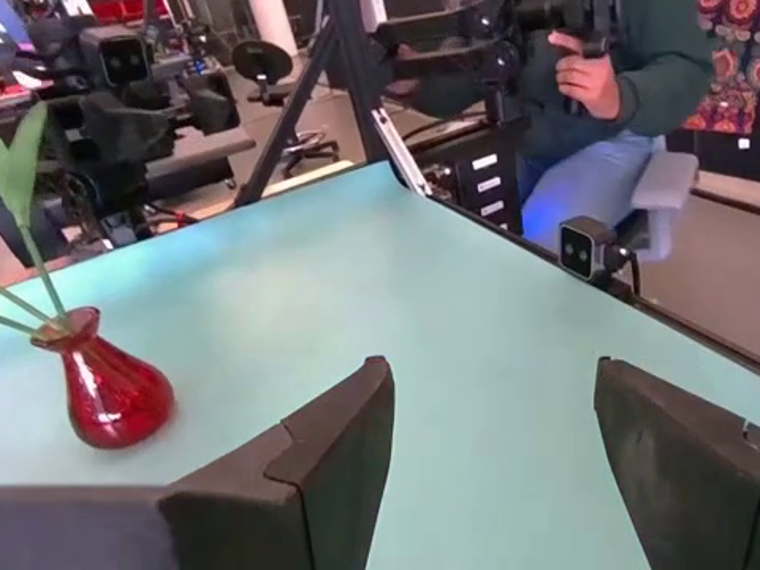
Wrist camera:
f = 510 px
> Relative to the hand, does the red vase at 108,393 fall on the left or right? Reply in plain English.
Left.
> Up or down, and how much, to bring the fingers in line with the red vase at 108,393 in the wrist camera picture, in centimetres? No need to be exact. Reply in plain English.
Should be 14 centimeters down.
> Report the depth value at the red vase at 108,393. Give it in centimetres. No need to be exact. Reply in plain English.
Around 37 centimeters.
